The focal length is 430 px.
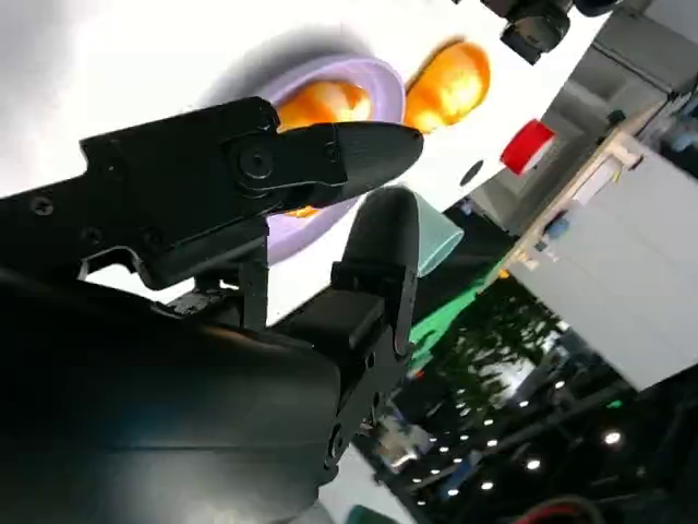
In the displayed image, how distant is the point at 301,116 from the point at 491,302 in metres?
4.472

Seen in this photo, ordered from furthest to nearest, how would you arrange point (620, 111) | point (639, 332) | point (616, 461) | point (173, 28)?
1. point (616, 461)
2. point (639, 332)
3. point (620, 111)
4. point (173, 28)

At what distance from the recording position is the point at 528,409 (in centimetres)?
429.4

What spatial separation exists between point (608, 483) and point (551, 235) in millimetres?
3012

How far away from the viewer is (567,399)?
13.679 ft

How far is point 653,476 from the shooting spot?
3.568 metres

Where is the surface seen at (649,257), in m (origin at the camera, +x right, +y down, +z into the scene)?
(1.531, -0.046, 2.159)

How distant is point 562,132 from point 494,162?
1.519m

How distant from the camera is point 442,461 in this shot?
439.2 centimetres

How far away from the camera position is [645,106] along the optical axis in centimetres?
191.2

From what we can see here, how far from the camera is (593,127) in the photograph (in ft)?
6.451

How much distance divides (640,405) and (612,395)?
228 millimetres

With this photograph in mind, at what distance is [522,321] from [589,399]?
93.5 cm

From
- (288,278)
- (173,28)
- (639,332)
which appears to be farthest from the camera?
(639,332)

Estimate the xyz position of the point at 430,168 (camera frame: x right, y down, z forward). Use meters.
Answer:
(0.107, -0.129, 0.566)

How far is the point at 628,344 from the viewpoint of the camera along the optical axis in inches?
102.18

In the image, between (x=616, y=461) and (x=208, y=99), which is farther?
(x=616, y=461)

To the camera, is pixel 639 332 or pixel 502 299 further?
pixel 502 299

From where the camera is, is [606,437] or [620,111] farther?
[606,437]

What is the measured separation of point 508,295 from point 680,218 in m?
2.492

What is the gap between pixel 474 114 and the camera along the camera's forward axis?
53.7cm

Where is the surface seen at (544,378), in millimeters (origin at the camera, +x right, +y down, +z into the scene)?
(1957, 1125, 4256)

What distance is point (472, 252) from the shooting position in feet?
3.734
